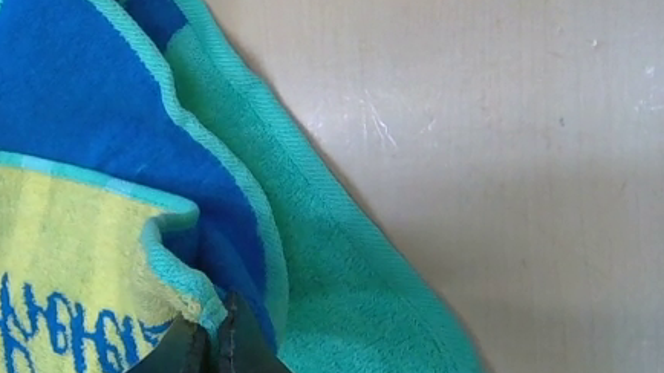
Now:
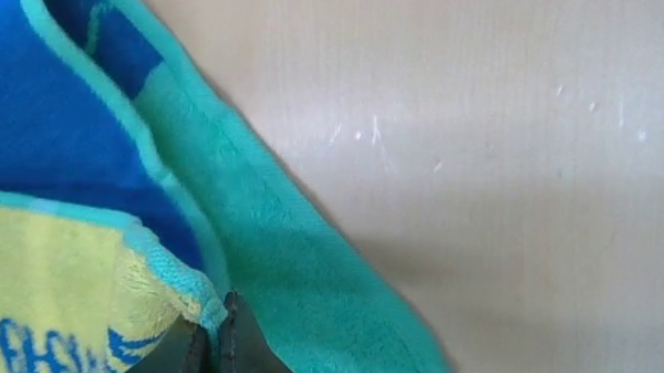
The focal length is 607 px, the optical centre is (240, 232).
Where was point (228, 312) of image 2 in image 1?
on the gripper
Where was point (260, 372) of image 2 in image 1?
on the gripper
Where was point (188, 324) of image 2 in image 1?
on the gripper
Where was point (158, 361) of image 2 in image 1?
on the gripper
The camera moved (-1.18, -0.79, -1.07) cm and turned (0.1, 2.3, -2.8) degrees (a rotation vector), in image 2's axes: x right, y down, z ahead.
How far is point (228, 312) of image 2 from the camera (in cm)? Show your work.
Match in image 1: it moves with the camera, so can't triangulate
Estimated depth ≈ 13.0 cm
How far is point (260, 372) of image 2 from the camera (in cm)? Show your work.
Match in image 1: it moves with the camera, so can't triangulate
Estimated depth ≈ 9.5 cm
